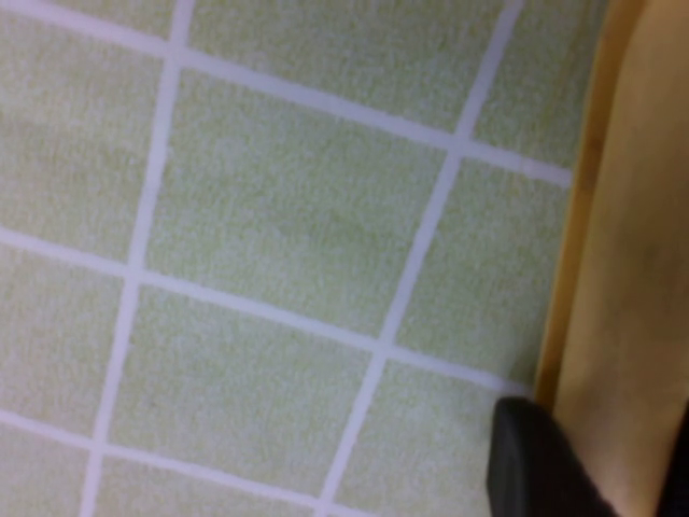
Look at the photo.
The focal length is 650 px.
The spot at 250,199 appears at a camera distance of 11 cm.
Relative to the camera, the spot at 132,264 sits at a depth of 12 cm.
Comparing the spot at 159,420 with the brush handle located at 630,269, the object at greater depth is the spot at 159,420.
The range from the camera to the spot at 503,252 is 11 cm.
Along the camera's viewing axis, the spot at 67,36 is 10 cm out.
Taking depth into account, the brush handle located at 630,269 and the spot at 87,65 are 9 cm apart.
From where the picture was taken, the spot at 567,78 is about 10 cm away.
The actual distance between the spot at 503,252 and the spot at 159,420 is close to 7 cm.
